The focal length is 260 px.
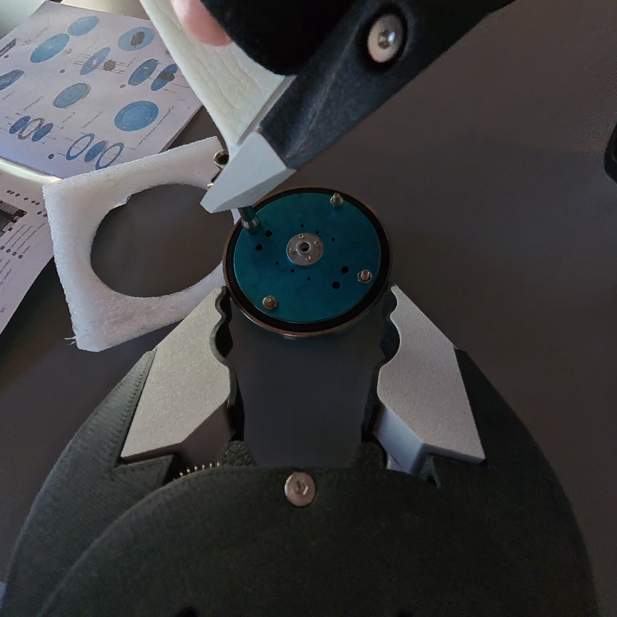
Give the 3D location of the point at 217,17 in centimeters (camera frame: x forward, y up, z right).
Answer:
(4.9, 5.5, -1.7)

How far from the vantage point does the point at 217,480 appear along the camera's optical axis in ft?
0.17

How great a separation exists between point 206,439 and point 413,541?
5.0 centimetres

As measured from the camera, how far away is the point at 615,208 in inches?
6.45

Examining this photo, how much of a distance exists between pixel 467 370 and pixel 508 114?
22.7cm

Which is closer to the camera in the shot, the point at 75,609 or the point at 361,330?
the point at 75,609

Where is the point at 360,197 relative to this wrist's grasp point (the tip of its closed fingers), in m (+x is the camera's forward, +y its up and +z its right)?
(0.030, 0.064, 0.037)

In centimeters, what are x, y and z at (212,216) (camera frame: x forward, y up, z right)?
(18.6, 6.6, -6.9)

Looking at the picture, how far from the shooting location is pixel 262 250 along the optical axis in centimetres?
14.2

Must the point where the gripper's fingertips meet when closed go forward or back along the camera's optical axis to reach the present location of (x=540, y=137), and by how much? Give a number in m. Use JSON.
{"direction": "forward", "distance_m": 0.034}

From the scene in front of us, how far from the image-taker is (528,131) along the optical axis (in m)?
0.19

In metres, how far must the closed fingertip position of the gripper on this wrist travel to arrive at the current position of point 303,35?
0.11

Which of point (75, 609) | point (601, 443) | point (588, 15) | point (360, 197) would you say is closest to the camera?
point (75, 609)

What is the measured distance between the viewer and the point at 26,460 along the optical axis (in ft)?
0.47

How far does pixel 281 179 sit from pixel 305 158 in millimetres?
17

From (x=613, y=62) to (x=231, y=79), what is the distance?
0.32 metres

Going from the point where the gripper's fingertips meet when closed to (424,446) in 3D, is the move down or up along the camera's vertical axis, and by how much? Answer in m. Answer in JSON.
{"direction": "down", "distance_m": 0.047}

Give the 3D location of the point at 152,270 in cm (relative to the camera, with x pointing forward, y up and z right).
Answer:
(17.5, 2.6, -10.6)

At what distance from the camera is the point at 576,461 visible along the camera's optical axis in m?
0.12

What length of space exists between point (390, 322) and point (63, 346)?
0.646 ft

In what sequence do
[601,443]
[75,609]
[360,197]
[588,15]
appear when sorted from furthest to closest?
1. [588,15]
2. [360,197]
3. [601,443]
4. [75,609]

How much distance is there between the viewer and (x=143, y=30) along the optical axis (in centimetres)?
27.4

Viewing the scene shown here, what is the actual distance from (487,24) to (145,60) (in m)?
0.32

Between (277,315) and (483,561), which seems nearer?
(483,561)

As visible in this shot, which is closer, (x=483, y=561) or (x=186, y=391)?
(x=483, y=561)

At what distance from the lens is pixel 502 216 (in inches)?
6.65

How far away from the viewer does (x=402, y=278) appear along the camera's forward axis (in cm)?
16.1
